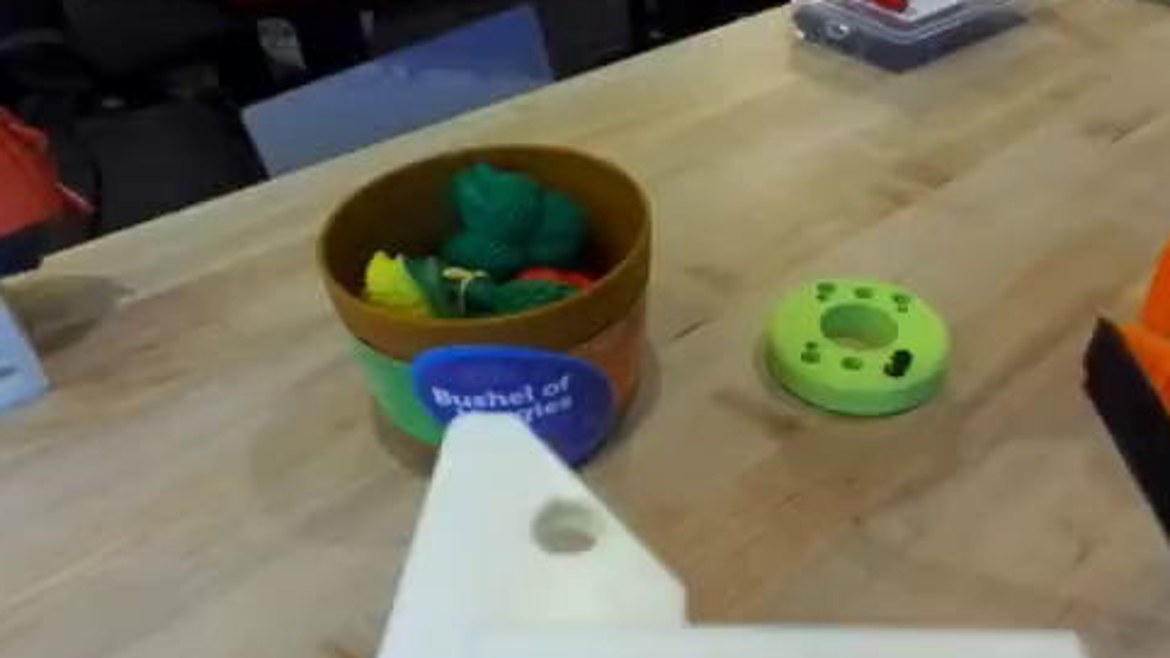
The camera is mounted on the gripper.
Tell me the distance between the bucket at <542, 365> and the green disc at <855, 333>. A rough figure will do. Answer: roughly 186 millimetres
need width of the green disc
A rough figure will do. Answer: roughly 85 millimetres
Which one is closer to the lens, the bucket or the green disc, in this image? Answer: the bucket
